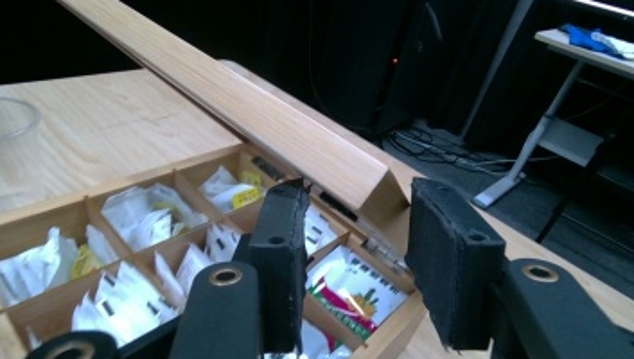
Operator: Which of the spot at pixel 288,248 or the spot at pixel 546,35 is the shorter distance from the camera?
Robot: the spot at pixel 288,248
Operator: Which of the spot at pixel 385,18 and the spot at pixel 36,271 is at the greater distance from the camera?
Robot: the spot at pixel 385,18
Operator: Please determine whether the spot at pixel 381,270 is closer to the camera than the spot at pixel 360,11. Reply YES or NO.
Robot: YES
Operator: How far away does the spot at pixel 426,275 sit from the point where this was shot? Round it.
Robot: 9 cm
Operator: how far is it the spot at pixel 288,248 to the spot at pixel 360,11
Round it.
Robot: 166 cm
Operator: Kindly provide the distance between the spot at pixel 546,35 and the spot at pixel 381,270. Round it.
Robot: 148 cm
